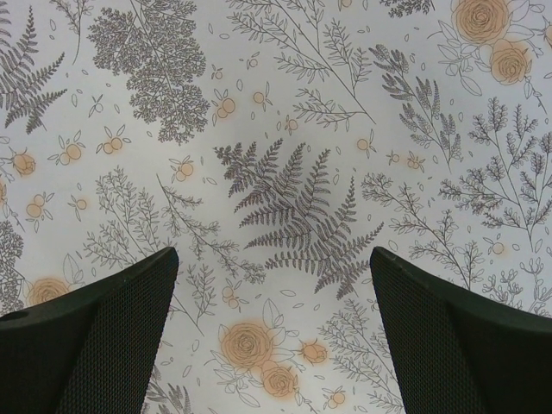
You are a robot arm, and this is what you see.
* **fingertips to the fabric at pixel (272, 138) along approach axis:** 0.132 m.
